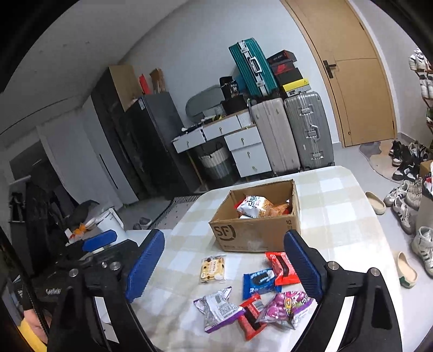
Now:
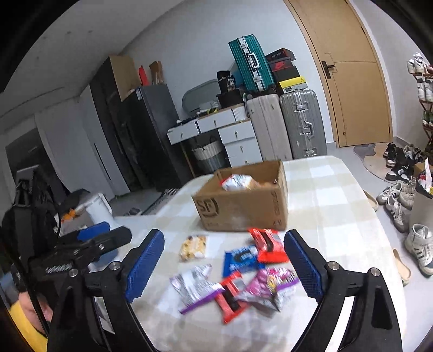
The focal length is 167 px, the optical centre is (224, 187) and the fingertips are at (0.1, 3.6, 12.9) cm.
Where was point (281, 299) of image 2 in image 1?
[297, 320]
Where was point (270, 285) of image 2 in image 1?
[286, 307]
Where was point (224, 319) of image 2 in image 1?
[246, 337]
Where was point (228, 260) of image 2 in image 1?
[247, 282]
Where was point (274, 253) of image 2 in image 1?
[289, 276]
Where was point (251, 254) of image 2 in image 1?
[269, 277]
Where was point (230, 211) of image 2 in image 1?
[247, 236]
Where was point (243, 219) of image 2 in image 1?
[258, 243]
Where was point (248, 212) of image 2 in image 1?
[264, 236]
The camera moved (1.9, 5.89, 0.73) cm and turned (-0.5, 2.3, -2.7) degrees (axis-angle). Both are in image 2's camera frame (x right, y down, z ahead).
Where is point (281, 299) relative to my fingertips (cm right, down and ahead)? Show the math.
In image 1: (297, 320)
Lens distortion: too large to triangulate
Depth by eye ≈ 17.8 cm
Right of the camera ≈ 7.8 cm
Down from the camera ≈ 15.1 cm
From the fingertips = (right, down, depth) − fingertips = (7.8, 15.1, 17.8) − (0.1, 3.6, 12.9) = (7.7, 11.5, 4.9) cm
Between the fingers? no
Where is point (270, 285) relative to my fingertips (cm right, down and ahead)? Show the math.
In image 1: (286, 307)
Lens distortion: too large to triangulate
Depth by eye ≈ 21.3 cm
Right of the camera ≈ 7.0 cm
Down from the camera ≈ 14.8 cm
From the fingertips = (right, down, depth) − fingertips = (7.0, 14.8, 21.3) − (0.1, 3.6, 12.9) = (6.9, 11.2, 8.4) cm
Between the fingers? no
